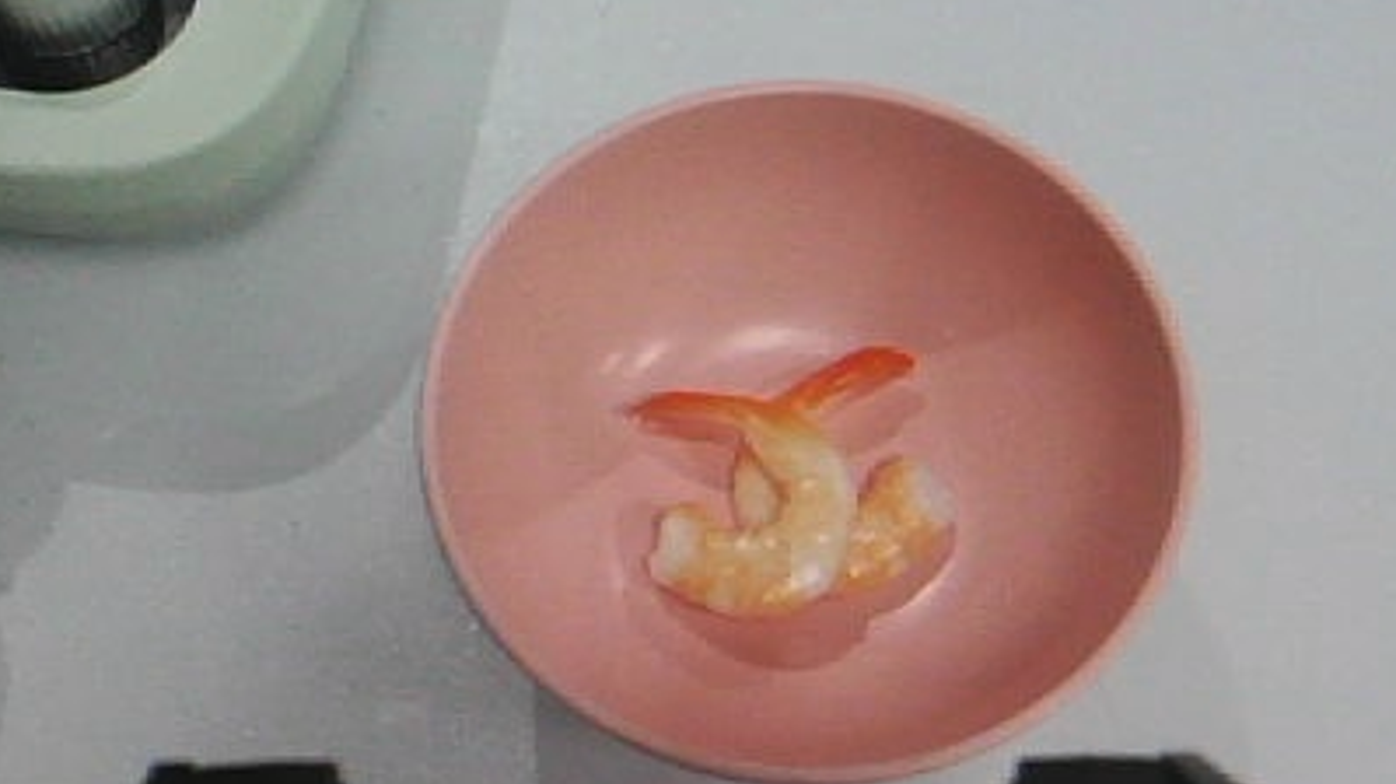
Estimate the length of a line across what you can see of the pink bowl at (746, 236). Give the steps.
Real size ~ 13.3 cm
Edges: (421, 434), (1191, 434)
Apparent size = 1191 - 421 = 770 px
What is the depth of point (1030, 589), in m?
0.320
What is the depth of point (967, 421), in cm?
34.5
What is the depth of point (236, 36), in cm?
33.9
